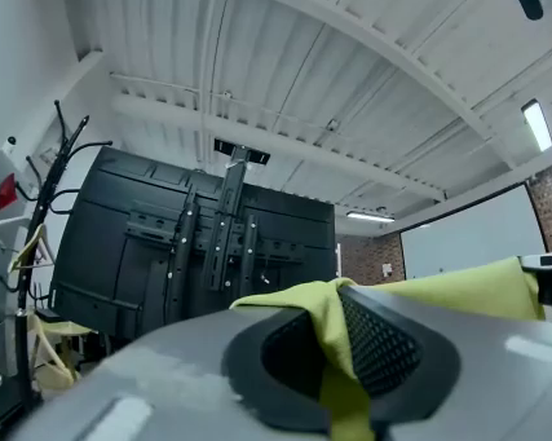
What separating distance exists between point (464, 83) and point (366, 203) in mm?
2890

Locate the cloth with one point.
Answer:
[341,370]

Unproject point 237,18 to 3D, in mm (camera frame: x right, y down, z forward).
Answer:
(-401, -1486, 1049)

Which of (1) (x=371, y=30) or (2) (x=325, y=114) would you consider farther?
(2) (x=325, y=114)

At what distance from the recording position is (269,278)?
32.08 inches

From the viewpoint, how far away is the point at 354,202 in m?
3.74

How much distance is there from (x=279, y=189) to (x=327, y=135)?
1.69 m

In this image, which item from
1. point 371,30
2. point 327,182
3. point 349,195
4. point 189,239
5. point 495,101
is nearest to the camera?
point 189,239

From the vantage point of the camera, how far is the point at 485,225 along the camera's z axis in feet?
2.82

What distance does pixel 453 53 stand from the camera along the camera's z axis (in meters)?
0.80

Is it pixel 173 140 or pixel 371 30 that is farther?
pixel 173 140

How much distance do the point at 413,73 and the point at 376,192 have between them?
2458 millimetres

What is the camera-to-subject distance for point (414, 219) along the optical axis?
3.52 metres

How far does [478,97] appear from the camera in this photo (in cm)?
104.8

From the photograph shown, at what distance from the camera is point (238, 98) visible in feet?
5.99

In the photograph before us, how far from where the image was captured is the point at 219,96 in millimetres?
1795

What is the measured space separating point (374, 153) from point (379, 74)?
1.20 metres

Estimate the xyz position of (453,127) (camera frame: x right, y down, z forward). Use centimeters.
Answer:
(203.6, -104.4, 150.5)
